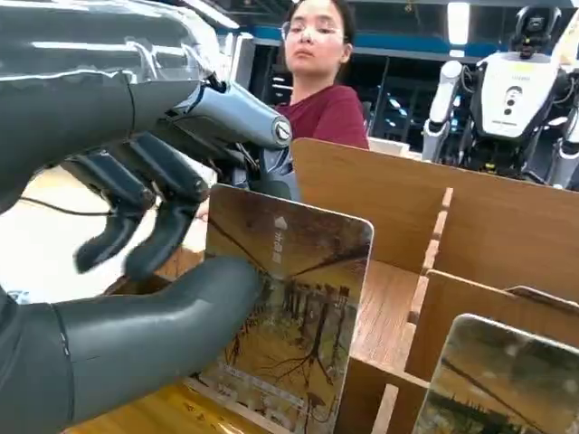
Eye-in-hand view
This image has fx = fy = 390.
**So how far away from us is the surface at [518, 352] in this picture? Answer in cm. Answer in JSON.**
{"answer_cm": 7.0}

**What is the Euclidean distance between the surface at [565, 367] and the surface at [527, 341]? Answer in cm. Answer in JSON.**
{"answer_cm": 0.7}

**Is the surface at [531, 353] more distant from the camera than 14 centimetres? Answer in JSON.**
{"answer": false}

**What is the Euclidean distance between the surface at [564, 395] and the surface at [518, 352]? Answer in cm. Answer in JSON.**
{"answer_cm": 0.9}

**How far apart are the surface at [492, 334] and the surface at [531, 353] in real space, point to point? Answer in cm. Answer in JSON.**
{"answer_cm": 0.6}

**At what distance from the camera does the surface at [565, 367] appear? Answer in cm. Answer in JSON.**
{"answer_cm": 6.8}

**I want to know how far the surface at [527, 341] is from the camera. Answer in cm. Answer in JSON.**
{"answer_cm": 6.9}

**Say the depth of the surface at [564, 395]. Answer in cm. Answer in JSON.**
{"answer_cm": 6.9}

